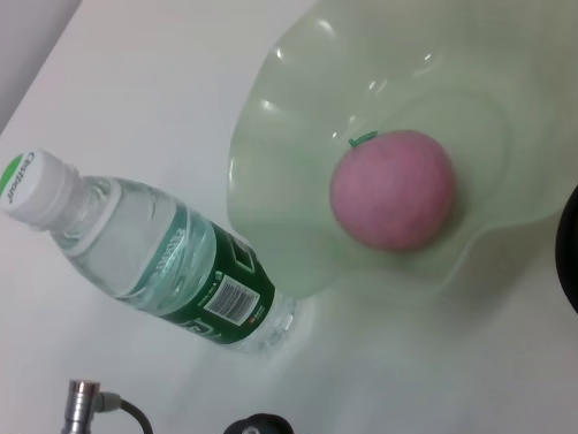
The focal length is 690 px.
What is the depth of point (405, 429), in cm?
35.2
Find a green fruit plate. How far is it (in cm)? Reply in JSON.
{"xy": [488, 69], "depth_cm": 39.9}
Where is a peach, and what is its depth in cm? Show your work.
Position in the image: (392, 187)
Edge pixels: (331, 191), (456, 191)
Span in pixels = 456 - 331 = 125 px
True span ≈ 6.5 cm
Depth = focal length * true span / span in pixels = 690 * 6.5 / 125 = 35.9 cm
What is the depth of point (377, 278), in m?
0.395
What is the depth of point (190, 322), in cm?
37.1
